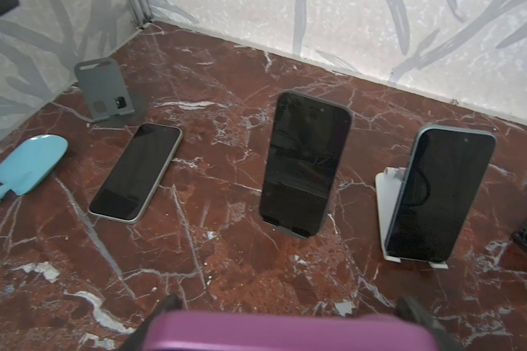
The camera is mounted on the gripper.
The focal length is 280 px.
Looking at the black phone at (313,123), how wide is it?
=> Approx. 7.0 centimetres
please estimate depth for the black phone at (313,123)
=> Approx. 25.6 centimetres
